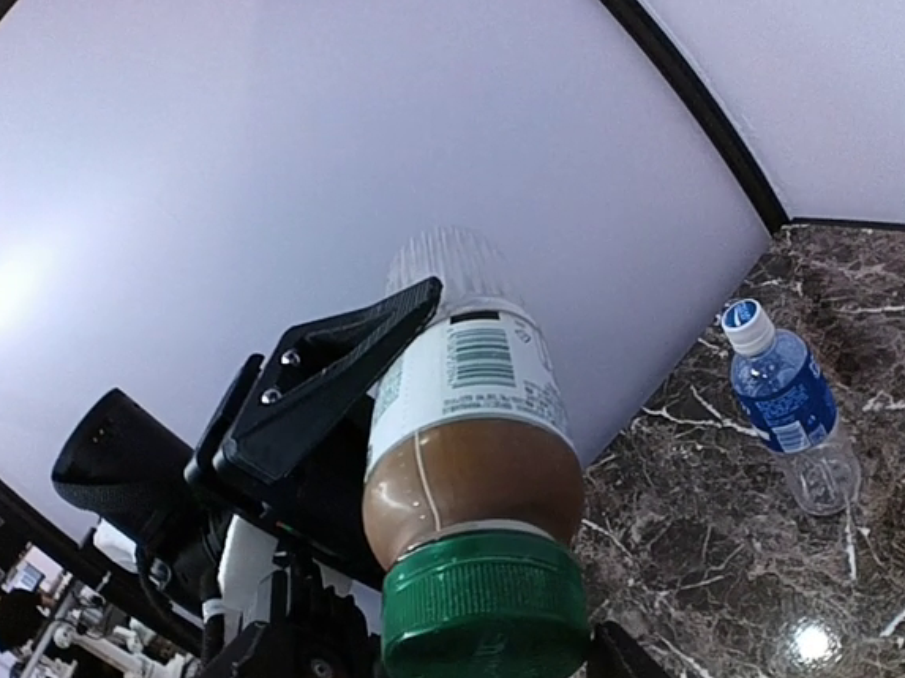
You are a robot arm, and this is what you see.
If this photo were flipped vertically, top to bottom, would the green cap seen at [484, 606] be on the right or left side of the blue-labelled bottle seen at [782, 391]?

left

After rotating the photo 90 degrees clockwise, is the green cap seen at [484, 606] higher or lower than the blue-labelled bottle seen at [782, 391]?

higher

